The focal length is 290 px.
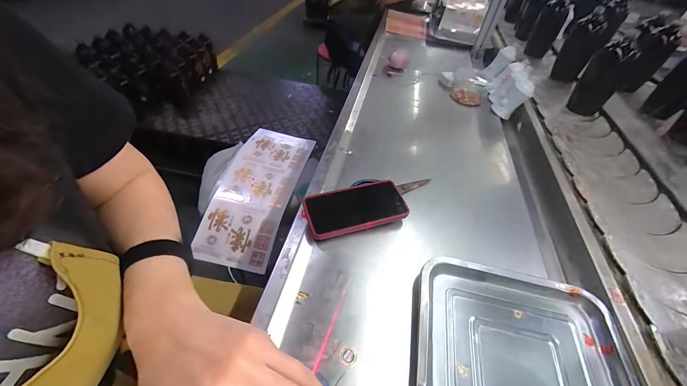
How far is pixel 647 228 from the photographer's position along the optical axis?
53.2 centimetres

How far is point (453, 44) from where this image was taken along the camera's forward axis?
3.999ft

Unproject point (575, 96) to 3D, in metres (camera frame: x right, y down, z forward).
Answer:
(0.648, -0.271, 0.817)

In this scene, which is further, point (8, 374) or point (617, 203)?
point (617, 203)

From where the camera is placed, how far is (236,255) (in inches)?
29.41

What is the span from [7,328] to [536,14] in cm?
166.3

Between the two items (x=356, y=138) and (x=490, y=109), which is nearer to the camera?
(x=490, y=109)

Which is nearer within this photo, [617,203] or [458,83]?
[617,203]

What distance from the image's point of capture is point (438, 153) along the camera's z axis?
1.07m

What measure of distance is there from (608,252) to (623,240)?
0.06 meters

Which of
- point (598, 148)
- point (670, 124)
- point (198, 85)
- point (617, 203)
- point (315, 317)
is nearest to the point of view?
point (315, 317)

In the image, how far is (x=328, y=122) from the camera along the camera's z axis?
1.39 m

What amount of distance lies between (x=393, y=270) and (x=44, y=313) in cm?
100.9

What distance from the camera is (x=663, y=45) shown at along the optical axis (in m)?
0.88

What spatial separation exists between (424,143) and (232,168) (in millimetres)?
672

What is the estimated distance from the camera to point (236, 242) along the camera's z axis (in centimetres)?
75.9

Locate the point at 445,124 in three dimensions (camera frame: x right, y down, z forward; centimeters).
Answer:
(33.3, -22.5, 95.5)

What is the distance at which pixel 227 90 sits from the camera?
147.2 centimetres

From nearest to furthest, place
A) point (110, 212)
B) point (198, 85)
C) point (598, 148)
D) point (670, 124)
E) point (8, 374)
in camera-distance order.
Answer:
point (8, 374) → point (110, 212) → point (598, 148) → point (670, 124) → point (198, 85)

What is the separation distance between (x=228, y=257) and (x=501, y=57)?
3.674 ft

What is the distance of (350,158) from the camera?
0.61 metres

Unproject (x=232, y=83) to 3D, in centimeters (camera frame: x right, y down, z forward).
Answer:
(-58.3, -57.5, 153.0)

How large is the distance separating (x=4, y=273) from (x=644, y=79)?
4.902 ft
